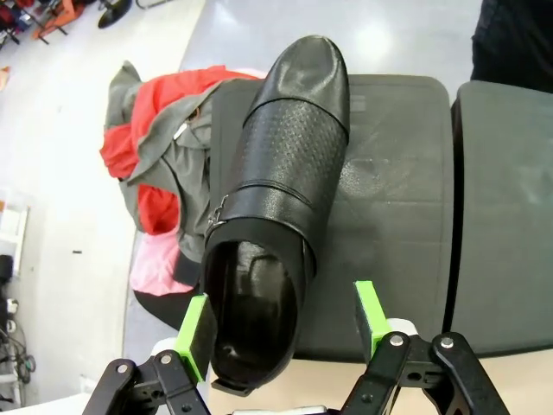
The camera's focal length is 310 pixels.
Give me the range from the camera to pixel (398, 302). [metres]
Pixel (398, 302) sits about 0.250 metres away.
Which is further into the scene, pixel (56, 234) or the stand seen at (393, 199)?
Pixel (56, 234) is further away.
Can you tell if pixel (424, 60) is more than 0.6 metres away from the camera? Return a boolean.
true
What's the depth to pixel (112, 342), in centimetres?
Its depth is about 134.2 centimetres.
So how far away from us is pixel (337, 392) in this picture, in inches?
Looks like 12.1 inches.
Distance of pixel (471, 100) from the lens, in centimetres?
Estimated at 22.8 centimetres.
